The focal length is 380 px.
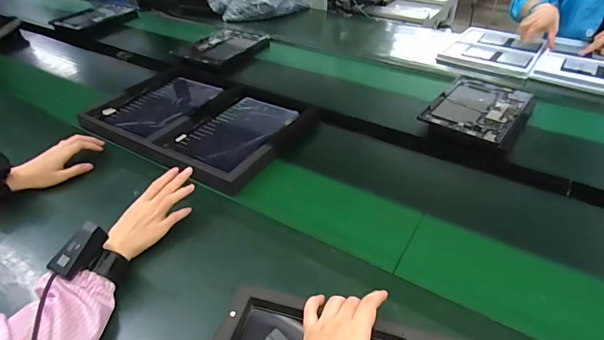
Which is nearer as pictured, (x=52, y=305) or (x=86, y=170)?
(x=52, y=305)

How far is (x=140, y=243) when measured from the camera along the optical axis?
537 mm

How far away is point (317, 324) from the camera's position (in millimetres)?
415

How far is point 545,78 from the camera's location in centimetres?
96.2

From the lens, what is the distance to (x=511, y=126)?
75.5cm

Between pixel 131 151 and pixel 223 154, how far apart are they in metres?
0.176

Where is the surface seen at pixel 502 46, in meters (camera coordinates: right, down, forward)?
(0.603, -0.370, 1.139)

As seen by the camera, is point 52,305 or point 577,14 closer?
point 52,305

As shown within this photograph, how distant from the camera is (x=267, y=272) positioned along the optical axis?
0.525 m

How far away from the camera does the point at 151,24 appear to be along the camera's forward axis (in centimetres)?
130.9

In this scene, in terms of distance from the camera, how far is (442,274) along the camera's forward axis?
0.555 metres

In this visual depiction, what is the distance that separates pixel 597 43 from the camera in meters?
1.052

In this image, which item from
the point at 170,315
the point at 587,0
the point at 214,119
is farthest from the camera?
the point at 587,0

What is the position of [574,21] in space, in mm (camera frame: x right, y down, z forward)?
(858, -468, 1191)

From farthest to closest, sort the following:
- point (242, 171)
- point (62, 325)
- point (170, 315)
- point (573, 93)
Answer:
point (573, 93) > point (242, 171) > point (170, 315) > point (62, 325)

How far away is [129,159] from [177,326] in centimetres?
34.8

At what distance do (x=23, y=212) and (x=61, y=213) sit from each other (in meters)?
0.055

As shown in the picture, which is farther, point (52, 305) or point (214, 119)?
point (214, 119)

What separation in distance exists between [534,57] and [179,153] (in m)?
0.986

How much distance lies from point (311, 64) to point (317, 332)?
948 mm

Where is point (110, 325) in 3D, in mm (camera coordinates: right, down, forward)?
(-240, 194, 473)

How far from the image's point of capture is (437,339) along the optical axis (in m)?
0.412
